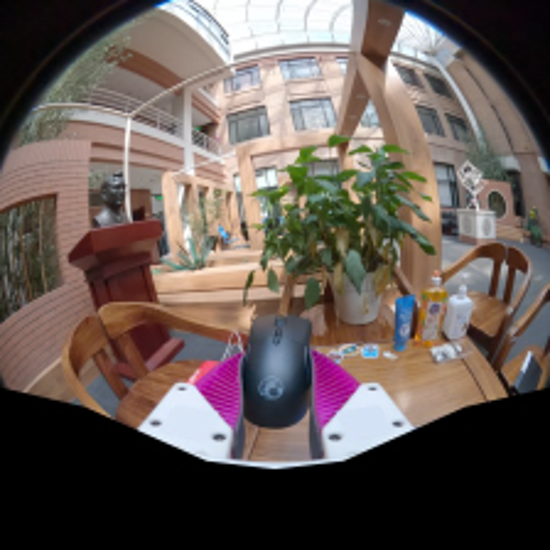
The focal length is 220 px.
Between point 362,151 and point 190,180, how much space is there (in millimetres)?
6044

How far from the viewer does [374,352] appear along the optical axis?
1.727ft

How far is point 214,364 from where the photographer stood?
74.6 centimetres

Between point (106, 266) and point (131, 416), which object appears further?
point (106, 266)

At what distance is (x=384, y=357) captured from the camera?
19.50 inches

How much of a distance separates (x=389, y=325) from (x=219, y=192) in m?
7.516

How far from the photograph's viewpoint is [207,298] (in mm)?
1876

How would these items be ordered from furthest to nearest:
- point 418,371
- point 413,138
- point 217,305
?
point 217,305, point 413,138, point 418,371

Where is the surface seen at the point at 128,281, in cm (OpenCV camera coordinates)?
(-102.9, 4.8, 125.4)

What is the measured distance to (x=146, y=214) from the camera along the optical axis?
233.77 inches

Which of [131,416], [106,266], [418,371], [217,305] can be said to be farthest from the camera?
[217,305]

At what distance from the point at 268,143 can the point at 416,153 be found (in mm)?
4007

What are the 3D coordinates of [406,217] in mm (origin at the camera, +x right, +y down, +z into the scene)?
(1026, -446, 1412)

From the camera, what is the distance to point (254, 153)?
4488 mm

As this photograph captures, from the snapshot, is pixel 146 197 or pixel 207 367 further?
pixel 146 197

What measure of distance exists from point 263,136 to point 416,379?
26.864 feet

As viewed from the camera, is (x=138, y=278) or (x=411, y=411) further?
(x=138, y=278)

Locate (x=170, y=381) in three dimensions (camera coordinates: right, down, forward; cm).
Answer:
(-43.6, 44.8, 73.5)

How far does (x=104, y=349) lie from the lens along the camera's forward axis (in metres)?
0.613

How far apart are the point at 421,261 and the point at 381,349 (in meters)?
1.264

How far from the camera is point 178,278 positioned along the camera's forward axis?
240.3cm

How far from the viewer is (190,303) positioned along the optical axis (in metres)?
1.912

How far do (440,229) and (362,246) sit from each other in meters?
0.999
